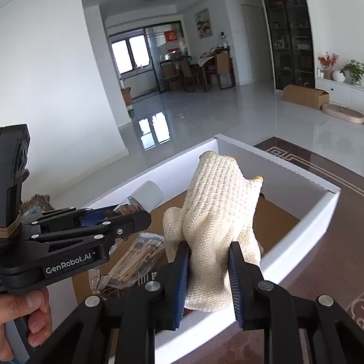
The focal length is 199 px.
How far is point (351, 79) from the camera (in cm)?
181.4
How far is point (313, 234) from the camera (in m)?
0.26
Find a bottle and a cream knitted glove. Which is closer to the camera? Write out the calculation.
Bottle: pixel (146, 196), depth ≈ 19.5 cm
Cream knitted glove: pixel (220, 208), depth ≈ 11.8 cm
Depths: 11.8 < 19.5
Answer: cream knitted glove
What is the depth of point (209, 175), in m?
0.13
